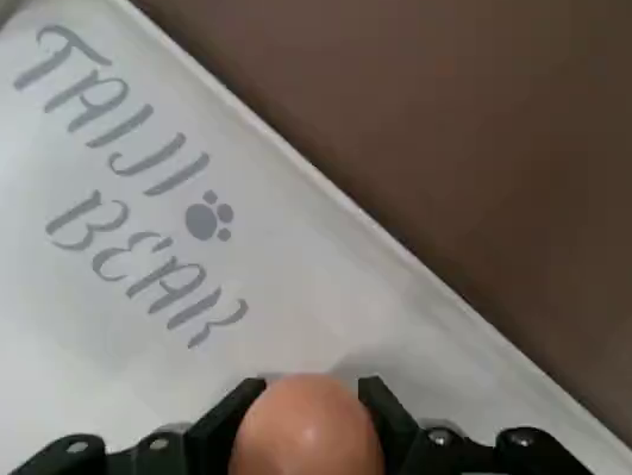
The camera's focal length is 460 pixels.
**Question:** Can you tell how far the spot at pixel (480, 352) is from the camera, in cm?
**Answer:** 16.1 centimeters.

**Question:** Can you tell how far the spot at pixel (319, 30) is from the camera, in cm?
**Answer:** 15.2 centimeters.

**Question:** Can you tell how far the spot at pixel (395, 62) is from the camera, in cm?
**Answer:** 15.4 centimeters.

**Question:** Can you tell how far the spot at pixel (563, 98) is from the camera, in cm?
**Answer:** 15.7 centimeters.

